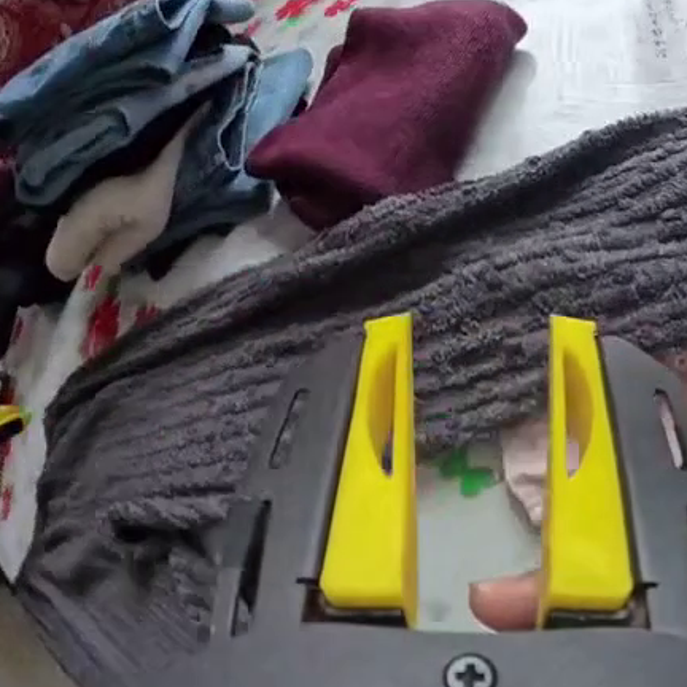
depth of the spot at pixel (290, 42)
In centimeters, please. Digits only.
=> 72.9
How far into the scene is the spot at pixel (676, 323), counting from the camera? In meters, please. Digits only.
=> 0.224
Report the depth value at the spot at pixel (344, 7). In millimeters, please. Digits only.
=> 677
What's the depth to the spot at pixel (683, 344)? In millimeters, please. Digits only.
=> 225
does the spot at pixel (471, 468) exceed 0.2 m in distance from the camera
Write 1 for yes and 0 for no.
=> 1
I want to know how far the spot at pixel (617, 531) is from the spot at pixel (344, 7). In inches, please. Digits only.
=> 34.7
